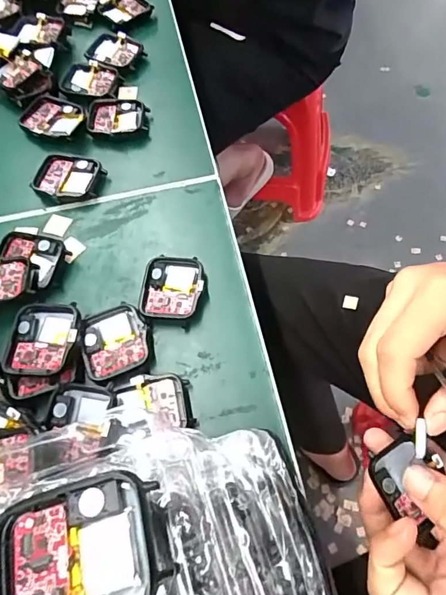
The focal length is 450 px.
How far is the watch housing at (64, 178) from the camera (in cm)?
33.2
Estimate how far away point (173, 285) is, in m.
0.287
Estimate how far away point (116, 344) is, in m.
0.271
